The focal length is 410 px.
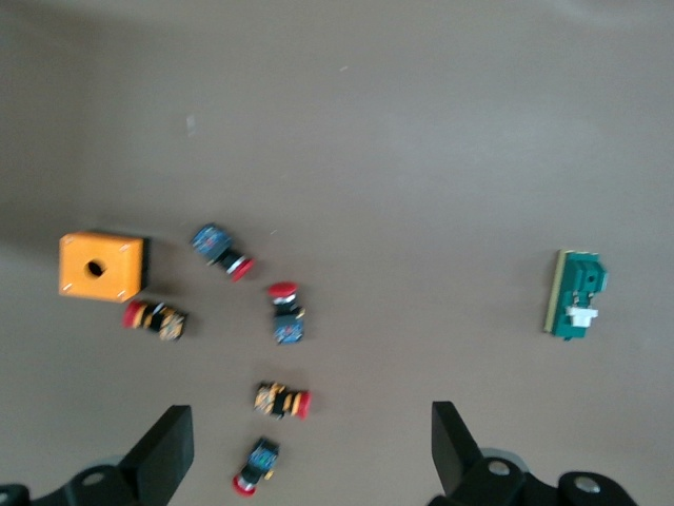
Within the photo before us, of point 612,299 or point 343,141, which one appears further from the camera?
point 612,299

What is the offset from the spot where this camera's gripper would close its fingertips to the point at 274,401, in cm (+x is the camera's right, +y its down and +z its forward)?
(-8.1, 13.7, 40.3)

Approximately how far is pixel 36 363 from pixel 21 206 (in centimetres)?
22.0

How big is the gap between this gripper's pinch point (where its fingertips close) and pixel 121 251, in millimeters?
409

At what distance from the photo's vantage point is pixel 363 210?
544 mm

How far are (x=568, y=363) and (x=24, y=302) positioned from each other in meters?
0.775

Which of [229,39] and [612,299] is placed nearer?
[229,39]

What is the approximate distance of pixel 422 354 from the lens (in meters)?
0.588

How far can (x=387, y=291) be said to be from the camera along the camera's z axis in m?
0.567

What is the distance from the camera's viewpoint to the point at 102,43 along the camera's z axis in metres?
0.492

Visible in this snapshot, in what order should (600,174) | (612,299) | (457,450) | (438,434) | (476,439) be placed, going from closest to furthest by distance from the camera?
1. (457,450)
2. (438,434)
3. (600,174)
4. (612,299)
5. (476,439)

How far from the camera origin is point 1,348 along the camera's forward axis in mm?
563

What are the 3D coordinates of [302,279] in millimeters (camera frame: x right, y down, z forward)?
(-51, 30, 560)

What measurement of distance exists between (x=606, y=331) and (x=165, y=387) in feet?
2.114

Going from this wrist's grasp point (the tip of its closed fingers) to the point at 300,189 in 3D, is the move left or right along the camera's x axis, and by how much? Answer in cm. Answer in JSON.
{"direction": "left", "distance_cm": 4.2}

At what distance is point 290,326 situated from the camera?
545 mm

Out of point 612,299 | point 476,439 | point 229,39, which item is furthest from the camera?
point 476,439

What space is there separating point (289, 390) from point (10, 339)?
39.3cm

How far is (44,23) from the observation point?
48.6 cm

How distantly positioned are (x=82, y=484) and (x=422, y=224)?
0.493 m

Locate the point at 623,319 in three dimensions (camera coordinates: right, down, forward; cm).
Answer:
(41.3, 9.1, 58.9)

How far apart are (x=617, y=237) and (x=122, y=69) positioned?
689 millimetres

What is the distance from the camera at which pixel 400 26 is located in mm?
501

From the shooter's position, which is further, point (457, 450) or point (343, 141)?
point (343, 141)

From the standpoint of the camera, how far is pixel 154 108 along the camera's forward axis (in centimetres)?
50.9

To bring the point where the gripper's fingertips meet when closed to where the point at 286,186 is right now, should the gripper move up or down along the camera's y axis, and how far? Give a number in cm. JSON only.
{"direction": "up", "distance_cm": 15.6}

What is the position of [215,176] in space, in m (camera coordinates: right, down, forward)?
(-0.162, -0.105, 0.528)
